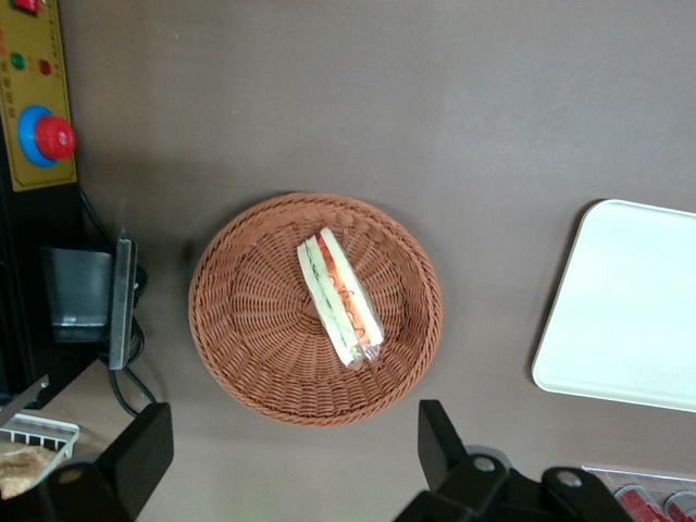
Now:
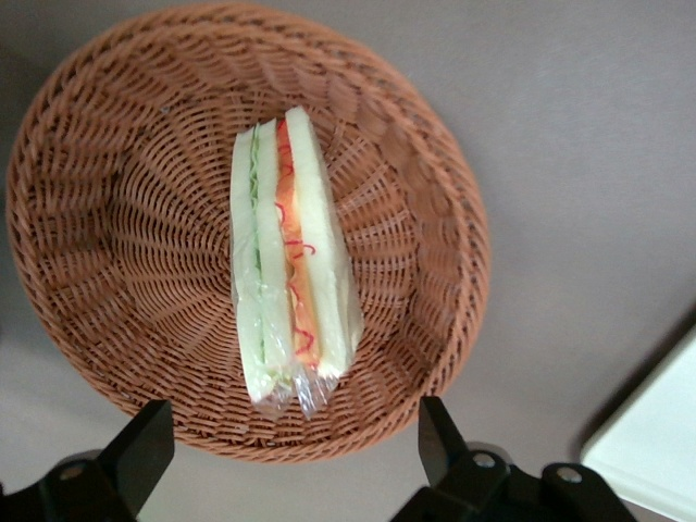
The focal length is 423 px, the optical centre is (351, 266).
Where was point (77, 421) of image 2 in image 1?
[221, 442]
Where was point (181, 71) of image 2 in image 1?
[265, 226]
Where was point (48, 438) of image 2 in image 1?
[203, 460]
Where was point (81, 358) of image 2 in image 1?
[234, 387]
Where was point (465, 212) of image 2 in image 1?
[417, 256]
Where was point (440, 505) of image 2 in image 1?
on the gripper
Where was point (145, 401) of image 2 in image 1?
[272, 405]
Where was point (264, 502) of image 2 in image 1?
[351, 466]
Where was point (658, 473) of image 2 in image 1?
[579, 372]
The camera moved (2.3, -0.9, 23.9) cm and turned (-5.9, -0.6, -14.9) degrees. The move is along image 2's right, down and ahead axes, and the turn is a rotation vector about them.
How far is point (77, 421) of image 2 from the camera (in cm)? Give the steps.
In image 1: (221, 442)
Lens distortion: small
Without the rotation = (221, 442) rotated by (5.9, 0.6, 14.9) degrees = (196, 356)
Disparity in x = 196 - 77 = 119 px
Pixels from centre = 196 - 351 = -155 px
Depth = (focal length * move right - pixels from centre * move ahead) / disparity = (423 * 2.3 - (-155) * 23.9) / 119 = (972.9 - (-3704.5)) / 119 = 4677.4 / 119 = 39.3 cm
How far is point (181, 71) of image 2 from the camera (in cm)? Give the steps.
In image 1: (265, 226)
Lens distortion: small
Without the rotation = (265, 226) rotated by (5.9, 0.6, 14.9) degrees = (287, 161)
Disparity in x = 287 - 181 = 106 px
Pixels from centre = 287 - 351 = -64 px
Depth = (focal length * move right - pixels from centre * move ahead) / disparity = (423 * 2.3 - (-64) * 23.9) / 106 = (972.9 - (-1529.6)) / 106 = 2502.5 / 106 = 23.6 cm
